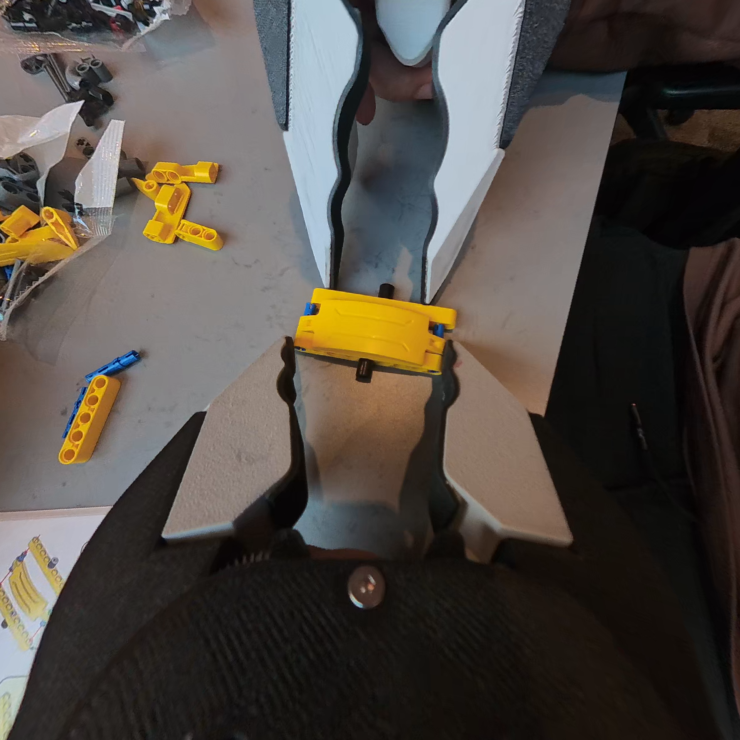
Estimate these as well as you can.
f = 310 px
> Camera distance of the spot at pixel 439,696?
A. 2.5 cm
B. 4.0 cm
C. 1.6 cm
D. 6.3 cm
B.
> How far apart are the spot at pixel 439,696 and the spot at pixel 253,158 in real space, point to point?
A. 23.0 cm
B. 12.9 cm
A.
> Please give distance of the spot at pixel 578,440 from the spot at pixel 159,510.
A. 26.1 cm
B. 45.7 cm
C. 80.2 cm
D. 140.8 cm
A.
